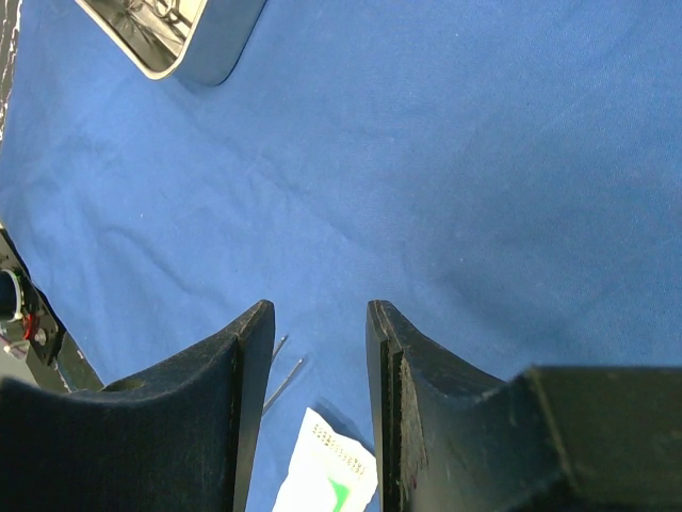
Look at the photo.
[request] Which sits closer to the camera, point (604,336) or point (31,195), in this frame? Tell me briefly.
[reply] It looks like point (604,336) is nearer.
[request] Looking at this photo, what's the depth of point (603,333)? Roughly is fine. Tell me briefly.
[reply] The camera is 180mm from point (603,333).
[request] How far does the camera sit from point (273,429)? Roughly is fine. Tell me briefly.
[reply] Maybe 289mm.
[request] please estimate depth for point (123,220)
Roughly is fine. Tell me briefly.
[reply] Approximately 372mm.
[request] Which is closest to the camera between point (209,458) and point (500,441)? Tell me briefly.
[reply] It looks like point (500,441) is nearer.
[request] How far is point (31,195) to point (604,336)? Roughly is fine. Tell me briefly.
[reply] That's roughly 555mm.
